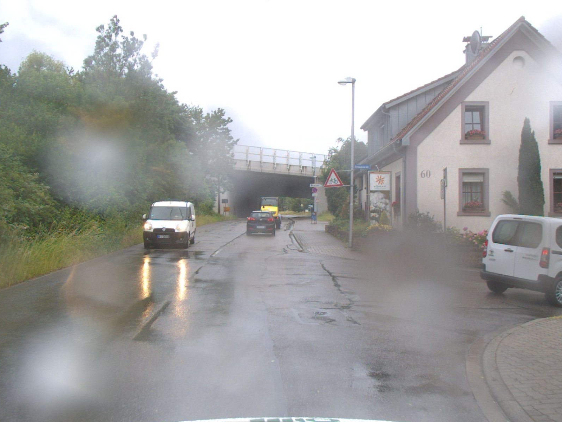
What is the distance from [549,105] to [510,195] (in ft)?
12.9

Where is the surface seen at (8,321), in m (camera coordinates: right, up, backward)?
(-5.48, -2.11, -11.26)

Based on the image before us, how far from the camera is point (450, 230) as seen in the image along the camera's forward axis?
23.3 meters

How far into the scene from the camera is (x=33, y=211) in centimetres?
1491

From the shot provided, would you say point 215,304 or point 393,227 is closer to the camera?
point 215,304

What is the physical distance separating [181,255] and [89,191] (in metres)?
4.65

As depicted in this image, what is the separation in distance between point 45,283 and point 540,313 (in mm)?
9420

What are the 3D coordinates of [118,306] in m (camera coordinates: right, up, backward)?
(-2.48, -1.39, -8.59)

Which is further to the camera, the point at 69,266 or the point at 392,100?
the point at 392,100

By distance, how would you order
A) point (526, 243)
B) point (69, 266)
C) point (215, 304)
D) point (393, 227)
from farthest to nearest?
point (393, 227)
point (69, 266)
point (526, 243)
point (215, 304)

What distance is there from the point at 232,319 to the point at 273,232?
2540cm

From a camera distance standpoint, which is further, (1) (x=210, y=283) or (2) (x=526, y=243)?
(2) (x=526, y=243)

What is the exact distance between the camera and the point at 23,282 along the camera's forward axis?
11.5 m

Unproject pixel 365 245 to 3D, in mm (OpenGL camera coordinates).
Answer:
(3187, -1244, -21549)

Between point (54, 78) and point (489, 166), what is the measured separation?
20.9m

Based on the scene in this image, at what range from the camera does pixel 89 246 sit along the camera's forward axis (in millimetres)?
16617

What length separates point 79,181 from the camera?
60.0 ft

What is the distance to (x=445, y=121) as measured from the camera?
2351 cm

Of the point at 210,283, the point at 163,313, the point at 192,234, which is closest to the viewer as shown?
the point at 163,313

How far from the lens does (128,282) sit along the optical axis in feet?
36.6

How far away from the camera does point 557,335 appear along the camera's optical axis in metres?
7.43

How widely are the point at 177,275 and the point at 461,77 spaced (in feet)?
45.2

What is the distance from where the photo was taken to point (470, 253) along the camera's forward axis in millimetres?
20211
